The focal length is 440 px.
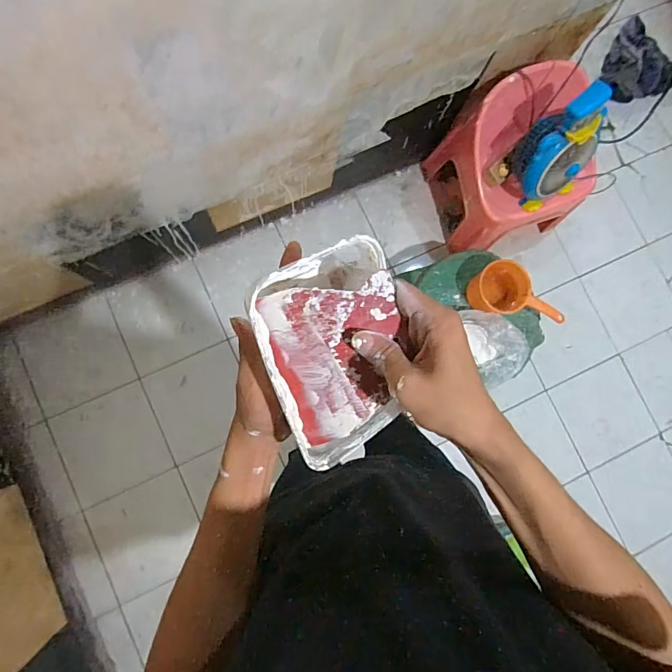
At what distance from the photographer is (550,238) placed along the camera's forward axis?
4.799ft

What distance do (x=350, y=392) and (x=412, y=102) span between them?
3.387ft

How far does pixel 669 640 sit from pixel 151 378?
133.2 centimetres

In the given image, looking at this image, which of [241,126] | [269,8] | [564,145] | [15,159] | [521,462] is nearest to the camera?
[521,462]

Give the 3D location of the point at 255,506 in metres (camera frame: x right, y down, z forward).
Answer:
(-0.071, 0.152, 0.389)

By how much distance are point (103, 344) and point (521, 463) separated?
133.5 centimetres

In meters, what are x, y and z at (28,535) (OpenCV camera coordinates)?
(-0.800, 0.520, 1.141)

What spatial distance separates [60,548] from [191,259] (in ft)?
2.959

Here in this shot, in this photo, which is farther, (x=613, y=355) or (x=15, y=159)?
(x=613, y=355)

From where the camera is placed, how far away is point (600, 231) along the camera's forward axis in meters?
1.473

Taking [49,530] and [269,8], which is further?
[49,530]

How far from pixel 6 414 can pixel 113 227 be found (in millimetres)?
650

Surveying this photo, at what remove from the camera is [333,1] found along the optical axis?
0.727 metres

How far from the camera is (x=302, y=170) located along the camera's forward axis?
121.8 centimetres

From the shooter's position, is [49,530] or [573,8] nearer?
[573,8]

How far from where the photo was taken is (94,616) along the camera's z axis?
3.979 feet

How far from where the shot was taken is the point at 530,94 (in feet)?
3.743

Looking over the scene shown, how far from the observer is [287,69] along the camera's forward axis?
829 mm

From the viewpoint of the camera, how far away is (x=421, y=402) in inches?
11.48

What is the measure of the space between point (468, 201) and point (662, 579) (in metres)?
1.389

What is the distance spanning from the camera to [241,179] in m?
1.133

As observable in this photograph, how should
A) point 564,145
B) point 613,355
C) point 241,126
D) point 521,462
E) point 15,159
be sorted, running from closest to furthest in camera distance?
point 521,462, point 15,159, point 241,126, point 564,145, point 613,355

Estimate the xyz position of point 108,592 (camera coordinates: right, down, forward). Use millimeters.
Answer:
(-642, 723, 1235)
